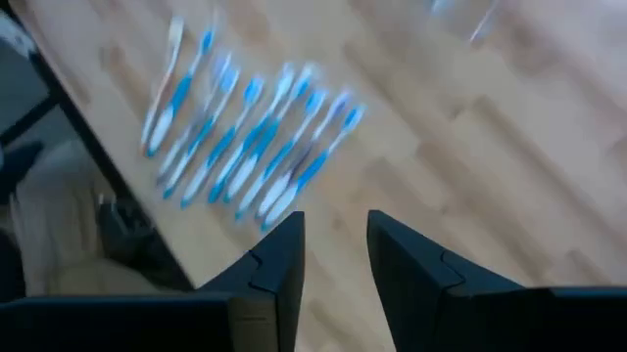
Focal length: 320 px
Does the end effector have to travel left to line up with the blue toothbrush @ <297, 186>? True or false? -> True.
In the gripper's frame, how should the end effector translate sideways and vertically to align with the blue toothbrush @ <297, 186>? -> The in-plane displacement from the gripper axis to the blue toothbrush @ <297, 186> amounts to 28 mm to the left and 90 mm down.
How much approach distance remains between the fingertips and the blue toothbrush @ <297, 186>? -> In the gripper's forward direction, the gap from the tips to the blue toothbrush @ <297, 186> measures 246 mm.
